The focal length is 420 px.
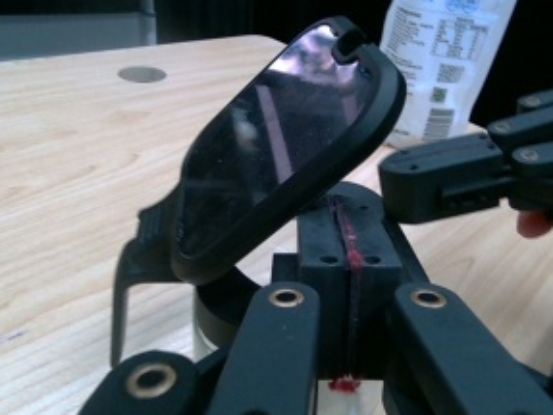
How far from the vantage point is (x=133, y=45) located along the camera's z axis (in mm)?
1664

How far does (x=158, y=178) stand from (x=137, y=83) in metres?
0.180

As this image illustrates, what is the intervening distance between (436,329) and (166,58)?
0.511 m

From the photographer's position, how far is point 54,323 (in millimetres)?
199

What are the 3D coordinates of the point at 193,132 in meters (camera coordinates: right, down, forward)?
(-0.072, -0.066, 0.368)

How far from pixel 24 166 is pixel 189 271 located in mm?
250

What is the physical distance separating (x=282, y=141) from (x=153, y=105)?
31.4 cm

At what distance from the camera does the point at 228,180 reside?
129mm

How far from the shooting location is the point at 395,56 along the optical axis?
13.70 inches

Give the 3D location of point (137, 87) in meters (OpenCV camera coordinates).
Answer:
(-0.140, -0.121, 0.428)

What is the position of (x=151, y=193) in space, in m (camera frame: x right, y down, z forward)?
(-0.085, -0.009, 0.289)

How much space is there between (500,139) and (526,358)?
13.5cm

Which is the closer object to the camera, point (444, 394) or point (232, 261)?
point (444, 394)

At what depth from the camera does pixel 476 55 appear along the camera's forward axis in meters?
0.334

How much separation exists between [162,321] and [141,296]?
20 mm

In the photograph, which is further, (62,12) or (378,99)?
(62,12)

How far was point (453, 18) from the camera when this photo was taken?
0.321m

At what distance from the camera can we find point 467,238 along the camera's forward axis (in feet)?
0.955

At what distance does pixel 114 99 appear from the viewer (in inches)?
15.72

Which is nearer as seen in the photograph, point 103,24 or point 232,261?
point 232,261

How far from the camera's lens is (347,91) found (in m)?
0.112

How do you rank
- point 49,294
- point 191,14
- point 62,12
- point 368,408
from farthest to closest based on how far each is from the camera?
point 191,14 → point 62,12 → point 49,294 → point 368,408

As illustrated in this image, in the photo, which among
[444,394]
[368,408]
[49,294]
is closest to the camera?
[444,394]
